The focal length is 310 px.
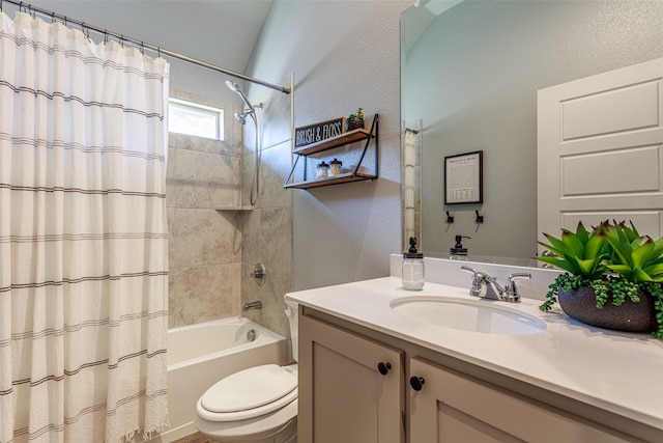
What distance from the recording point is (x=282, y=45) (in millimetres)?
2145

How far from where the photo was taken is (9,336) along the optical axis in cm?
123

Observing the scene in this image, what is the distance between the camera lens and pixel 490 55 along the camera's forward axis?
118 centimetres

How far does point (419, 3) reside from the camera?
4.40 ft

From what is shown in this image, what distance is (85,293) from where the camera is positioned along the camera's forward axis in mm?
1394

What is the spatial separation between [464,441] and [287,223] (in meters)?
1.64

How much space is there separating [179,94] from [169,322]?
1734mm

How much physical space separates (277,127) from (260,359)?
160 cm

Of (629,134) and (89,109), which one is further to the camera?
(89,109)

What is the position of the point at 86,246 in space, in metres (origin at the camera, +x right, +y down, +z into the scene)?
(-1.13, 0.11, 1.41)

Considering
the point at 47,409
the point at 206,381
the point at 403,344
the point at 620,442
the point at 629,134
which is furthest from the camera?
the point at 206,381

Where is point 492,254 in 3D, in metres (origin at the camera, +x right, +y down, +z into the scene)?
(0.60, 0.12, 1.14)

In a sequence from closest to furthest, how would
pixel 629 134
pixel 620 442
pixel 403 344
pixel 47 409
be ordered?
pixel 620 442
pixel 403 344
pixel 629 134
pixel 47 409

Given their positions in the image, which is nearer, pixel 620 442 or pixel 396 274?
pixel 620 442

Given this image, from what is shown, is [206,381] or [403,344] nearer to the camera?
[403,344]

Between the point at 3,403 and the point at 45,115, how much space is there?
46.8 inches

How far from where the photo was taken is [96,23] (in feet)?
6.32

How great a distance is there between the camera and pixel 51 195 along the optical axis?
1.34m

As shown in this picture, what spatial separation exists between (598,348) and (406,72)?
122 cm

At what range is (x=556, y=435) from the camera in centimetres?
48

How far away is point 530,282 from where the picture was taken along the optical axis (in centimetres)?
98

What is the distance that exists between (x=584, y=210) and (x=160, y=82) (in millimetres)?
1961

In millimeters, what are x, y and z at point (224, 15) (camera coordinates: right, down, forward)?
(-778, -1496, 2215)
